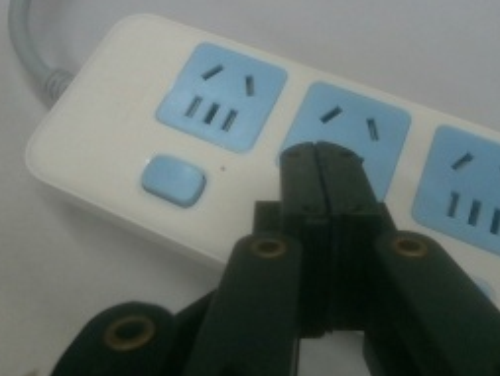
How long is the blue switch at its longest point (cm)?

1.9 cm.

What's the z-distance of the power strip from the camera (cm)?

13.9 cm.

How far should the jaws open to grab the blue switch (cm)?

1.2 cm.

